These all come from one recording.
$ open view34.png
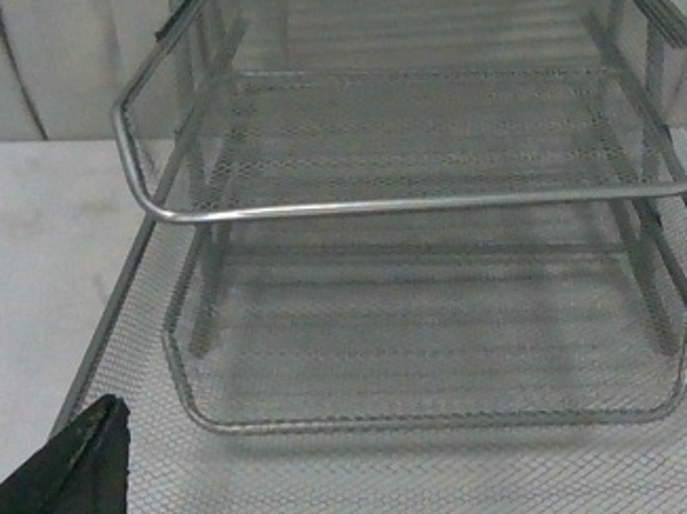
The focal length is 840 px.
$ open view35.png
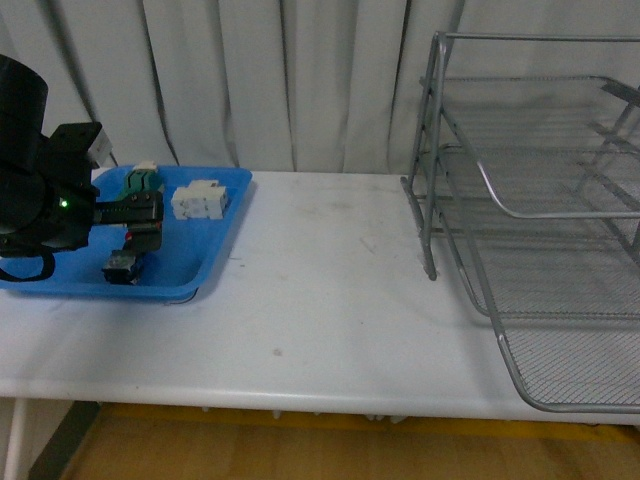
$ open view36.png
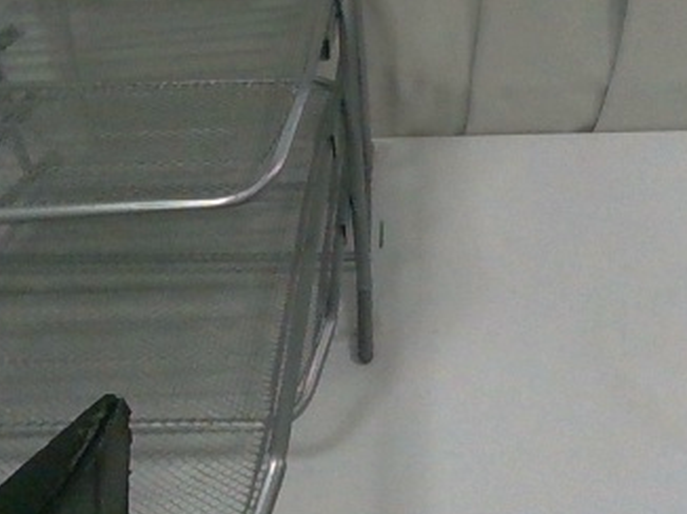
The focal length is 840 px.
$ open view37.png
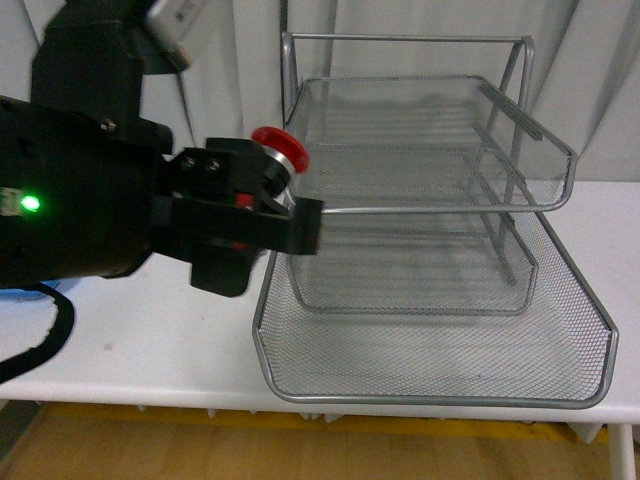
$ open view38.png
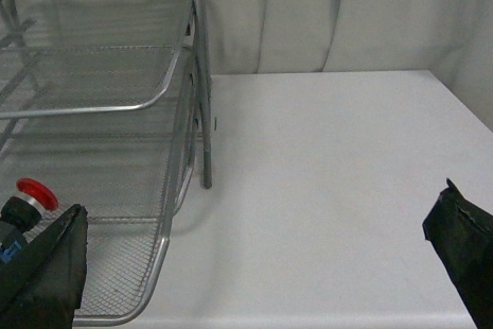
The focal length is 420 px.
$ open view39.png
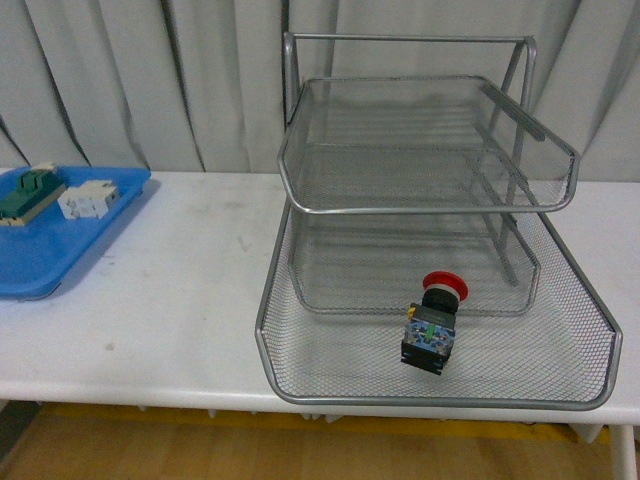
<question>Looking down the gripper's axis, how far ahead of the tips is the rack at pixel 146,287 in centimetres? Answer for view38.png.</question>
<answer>9 cm</answer>
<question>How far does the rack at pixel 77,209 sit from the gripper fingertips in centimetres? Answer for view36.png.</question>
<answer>27 cm</answer>
